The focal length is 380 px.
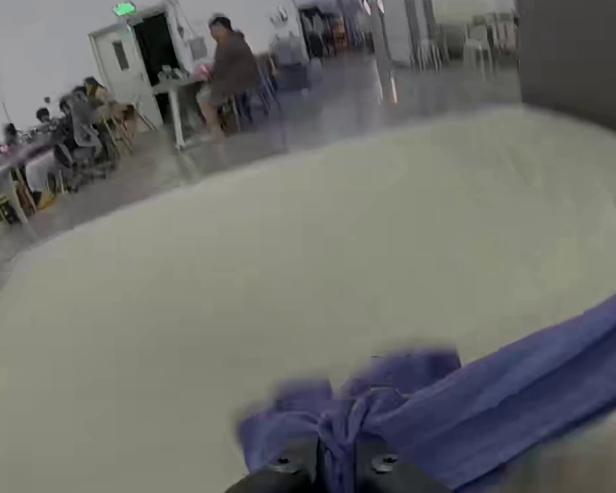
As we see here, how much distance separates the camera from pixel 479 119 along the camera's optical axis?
1134mm

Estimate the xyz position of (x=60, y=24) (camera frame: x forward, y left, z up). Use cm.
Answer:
(494.1, 427.6, 387.5)

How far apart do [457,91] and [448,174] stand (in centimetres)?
400.1

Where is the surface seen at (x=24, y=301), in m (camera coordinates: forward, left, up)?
(0.791, 0.729, -0.127)

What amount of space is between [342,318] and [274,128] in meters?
3.826

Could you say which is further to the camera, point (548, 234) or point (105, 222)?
point (105, 222)

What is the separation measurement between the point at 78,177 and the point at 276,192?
4.208 metres

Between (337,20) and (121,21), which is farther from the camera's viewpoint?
(337,20)

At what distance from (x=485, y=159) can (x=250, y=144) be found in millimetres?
3037

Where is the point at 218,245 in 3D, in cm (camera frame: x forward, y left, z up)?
(76.2, 18.4, 0.3)

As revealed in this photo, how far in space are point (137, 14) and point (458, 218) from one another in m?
6.877

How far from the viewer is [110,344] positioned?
564 mm

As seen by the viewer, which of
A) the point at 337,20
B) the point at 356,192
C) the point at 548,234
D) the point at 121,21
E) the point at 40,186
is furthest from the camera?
the point at 337,20

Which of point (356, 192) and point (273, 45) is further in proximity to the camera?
point (273, 45)

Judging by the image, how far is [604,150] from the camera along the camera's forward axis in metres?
0.759

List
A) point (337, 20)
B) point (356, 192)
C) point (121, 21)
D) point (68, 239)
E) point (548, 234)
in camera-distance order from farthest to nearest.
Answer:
1. point (337, 20)
2. point (121, 21)
3. point (68, 239)
4. point (356, 192)
5. point (548, 234)

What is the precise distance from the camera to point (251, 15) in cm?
583.8

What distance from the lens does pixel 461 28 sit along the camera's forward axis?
18.375 ft

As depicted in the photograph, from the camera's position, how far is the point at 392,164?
0.930m

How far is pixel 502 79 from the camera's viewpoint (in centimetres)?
431.7

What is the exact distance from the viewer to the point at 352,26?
6.480 metres

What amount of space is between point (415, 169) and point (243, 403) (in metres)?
0.675

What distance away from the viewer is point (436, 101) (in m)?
3.776
